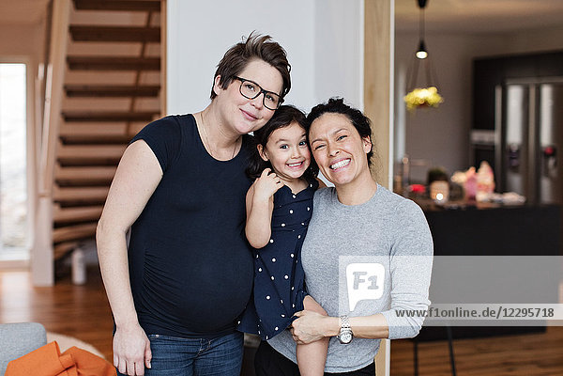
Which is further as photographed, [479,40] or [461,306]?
[479,40]

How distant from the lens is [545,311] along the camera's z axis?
5.38m

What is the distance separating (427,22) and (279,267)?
6765 millimetres

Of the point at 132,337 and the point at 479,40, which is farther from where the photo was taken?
the point at 479,40

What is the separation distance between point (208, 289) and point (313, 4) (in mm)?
1682

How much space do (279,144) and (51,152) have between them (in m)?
4.43

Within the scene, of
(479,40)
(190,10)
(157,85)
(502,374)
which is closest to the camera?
(190,10)

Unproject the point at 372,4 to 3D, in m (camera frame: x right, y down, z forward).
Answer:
(0.37, -0.76, 2.70)

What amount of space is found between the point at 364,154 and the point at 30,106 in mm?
6165

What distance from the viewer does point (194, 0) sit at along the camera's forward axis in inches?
116

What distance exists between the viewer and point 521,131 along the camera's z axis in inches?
308

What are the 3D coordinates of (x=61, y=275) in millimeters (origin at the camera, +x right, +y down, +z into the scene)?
(-2370, 945, 7066)

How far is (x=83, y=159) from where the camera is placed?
6.57 m

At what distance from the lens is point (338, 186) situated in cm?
191

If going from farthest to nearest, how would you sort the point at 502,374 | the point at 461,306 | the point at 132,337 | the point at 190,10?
the point at 461,306, the point at 502,374, the point at 190,10, the point at 132,337

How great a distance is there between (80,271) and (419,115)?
508 cm

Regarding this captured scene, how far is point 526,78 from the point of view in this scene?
788 centimetres

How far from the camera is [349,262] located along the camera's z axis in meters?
1.85

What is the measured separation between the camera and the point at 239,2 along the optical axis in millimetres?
2996

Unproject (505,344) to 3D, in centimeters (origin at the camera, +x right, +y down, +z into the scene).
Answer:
(161, 112, 471)

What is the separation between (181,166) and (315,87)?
1.38 meters

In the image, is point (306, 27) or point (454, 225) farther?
point (454, 225)

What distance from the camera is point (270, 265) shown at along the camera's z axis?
1988mm
